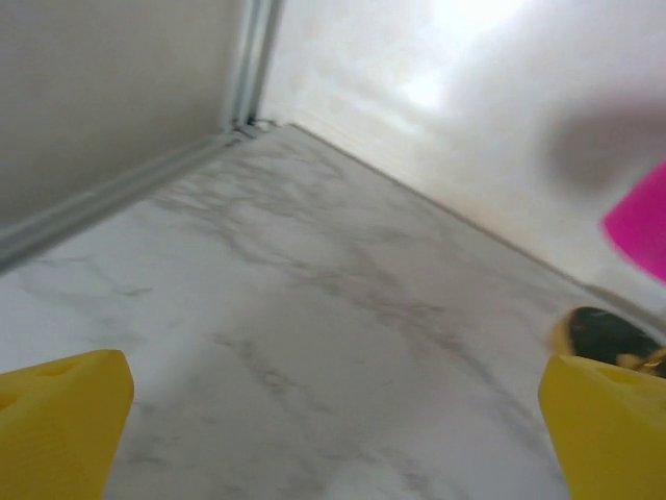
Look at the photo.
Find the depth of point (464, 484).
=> 277 mm.
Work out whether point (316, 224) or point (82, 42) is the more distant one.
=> Point (316, 224).
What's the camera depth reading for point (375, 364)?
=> 326 mm.
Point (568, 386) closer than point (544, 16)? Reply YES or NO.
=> YES.
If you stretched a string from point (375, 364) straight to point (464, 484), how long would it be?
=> 102 mm.
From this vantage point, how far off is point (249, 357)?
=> 295 mm.
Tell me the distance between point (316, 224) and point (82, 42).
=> 253 mm.
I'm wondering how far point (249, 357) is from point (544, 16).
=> 412 mm.
